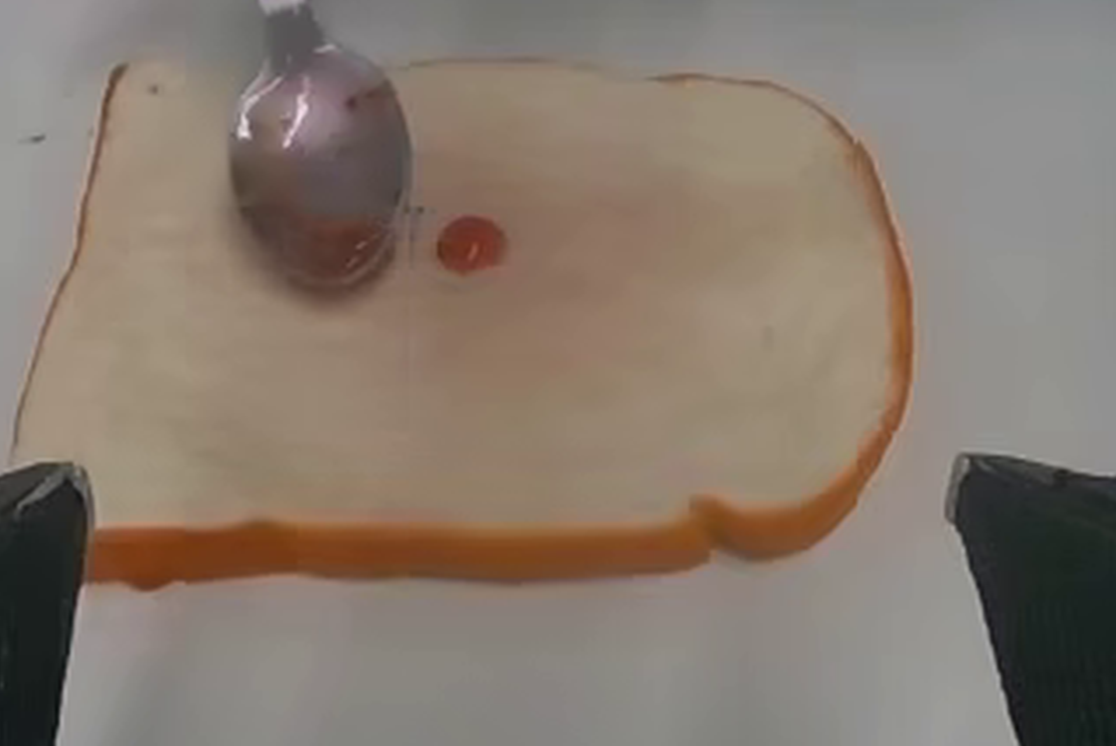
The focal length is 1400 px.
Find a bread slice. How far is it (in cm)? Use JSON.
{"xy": [662, 383], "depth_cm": 22.4}
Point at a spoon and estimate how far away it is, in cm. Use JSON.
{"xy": [320, 131], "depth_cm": 22.6}
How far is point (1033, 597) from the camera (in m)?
0.092
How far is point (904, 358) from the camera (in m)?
0.228
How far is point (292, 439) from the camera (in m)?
0.220
